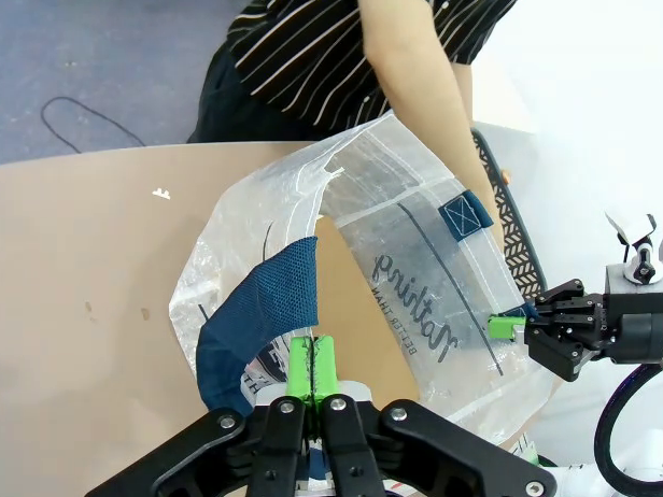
Q: How far does the camera sit from the spot at x=377, y=33?
A: ~39.5 centimetres
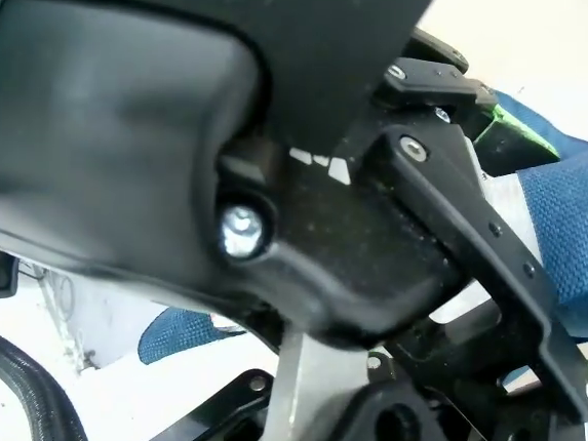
Q: How far does the camera sit from the spot at x=91, y=22?
A: ~4.9 centimetres
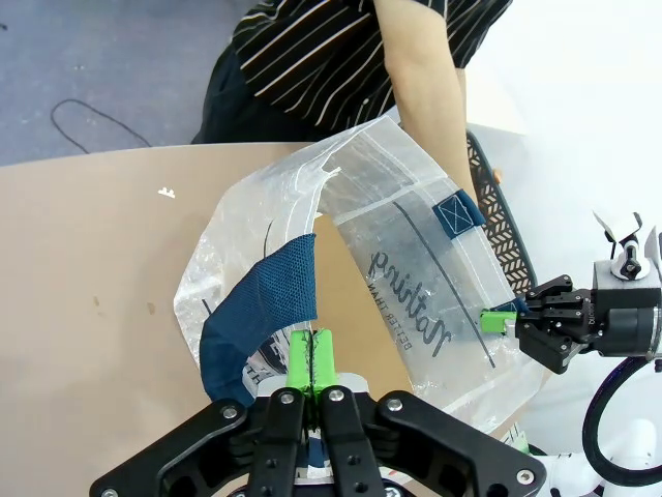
Q: How far does the camera sit from the basket at x=507, y=233?
A: ~79.6 centimetres
